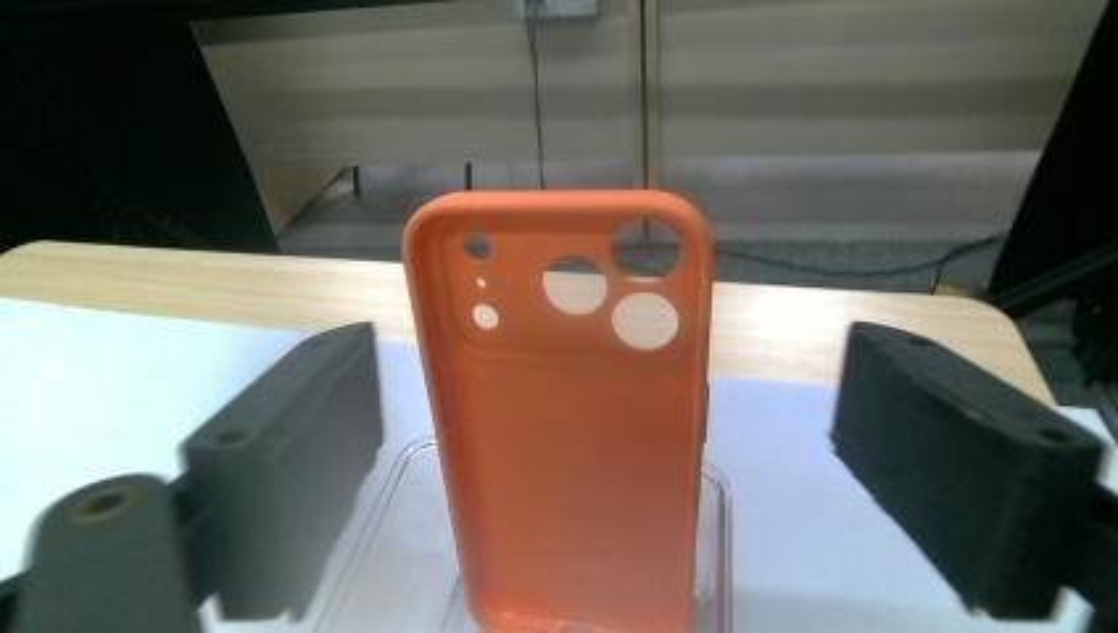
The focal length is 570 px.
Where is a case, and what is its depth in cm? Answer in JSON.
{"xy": [573, 425], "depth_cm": 16.3}
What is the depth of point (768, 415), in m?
0.264
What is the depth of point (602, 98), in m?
1.299
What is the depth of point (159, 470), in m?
0.278
